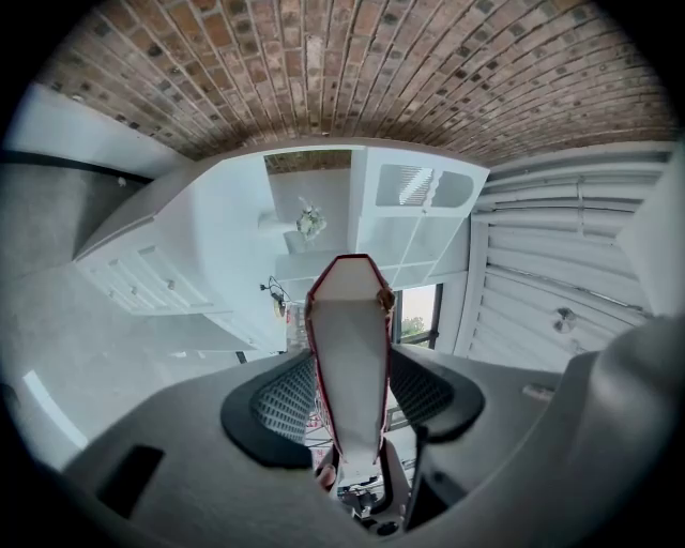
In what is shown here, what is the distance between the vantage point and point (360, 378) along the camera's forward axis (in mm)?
106

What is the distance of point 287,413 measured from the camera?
0.252 feet

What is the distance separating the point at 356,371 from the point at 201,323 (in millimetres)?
1436

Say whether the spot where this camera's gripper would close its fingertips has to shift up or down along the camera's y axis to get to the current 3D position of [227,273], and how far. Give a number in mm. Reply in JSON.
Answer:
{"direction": "up", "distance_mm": 48}

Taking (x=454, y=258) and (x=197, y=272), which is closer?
(x=197, y=272)

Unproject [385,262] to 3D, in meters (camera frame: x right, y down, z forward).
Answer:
(0.268, -0.062, 1.068)

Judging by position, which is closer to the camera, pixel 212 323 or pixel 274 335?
pixel 274 335

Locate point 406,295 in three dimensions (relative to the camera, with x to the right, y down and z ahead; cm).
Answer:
(78.5, 31.4, 202.5)

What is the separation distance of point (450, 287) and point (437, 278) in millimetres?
451

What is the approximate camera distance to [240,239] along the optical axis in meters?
0.575

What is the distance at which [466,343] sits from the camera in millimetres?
1831

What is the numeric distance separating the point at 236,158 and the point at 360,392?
698 mm

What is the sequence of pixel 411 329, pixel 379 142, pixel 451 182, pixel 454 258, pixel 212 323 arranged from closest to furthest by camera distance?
pixel 379 142 → pixel 451 182 → pixel 212 323 → pixel 454 258 → pixel 411 329

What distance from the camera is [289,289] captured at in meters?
1.241

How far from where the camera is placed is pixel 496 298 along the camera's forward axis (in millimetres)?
1481

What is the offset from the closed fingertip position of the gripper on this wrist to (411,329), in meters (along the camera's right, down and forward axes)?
(0.942, 0.778, 2.072)

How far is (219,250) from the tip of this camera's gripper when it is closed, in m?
0.540

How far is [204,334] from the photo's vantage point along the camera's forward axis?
0.932m

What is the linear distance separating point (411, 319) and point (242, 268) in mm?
2165

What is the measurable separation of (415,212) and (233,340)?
4.518 ft

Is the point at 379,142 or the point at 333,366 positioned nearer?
the point at 333,366

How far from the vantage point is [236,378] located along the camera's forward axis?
0.211 feet

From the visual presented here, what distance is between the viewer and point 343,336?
0.102 m

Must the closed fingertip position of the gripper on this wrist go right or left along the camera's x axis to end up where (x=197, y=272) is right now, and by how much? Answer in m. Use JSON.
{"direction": "left", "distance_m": 0.422}

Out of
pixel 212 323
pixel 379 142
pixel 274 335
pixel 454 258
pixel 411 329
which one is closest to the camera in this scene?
pixel 379 142

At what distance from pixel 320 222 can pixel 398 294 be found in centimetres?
140.5

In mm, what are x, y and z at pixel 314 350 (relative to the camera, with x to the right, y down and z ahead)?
(-22, 54, 103)
